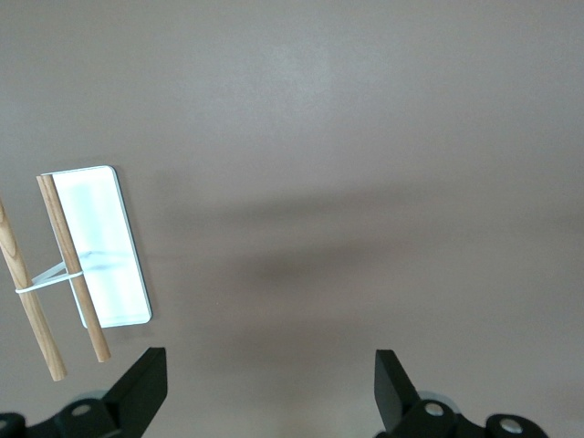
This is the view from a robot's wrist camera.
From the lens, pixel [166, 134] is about 47 centimeters away.
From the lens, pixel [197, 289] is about 52 centimeters away.
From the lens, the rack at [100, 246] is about 51 centimeters away.
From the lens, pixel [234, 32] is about 44 centimeters away.
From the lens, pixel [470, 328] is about 53 centimeters away.
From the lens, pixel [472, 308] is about 52 centimeters away.
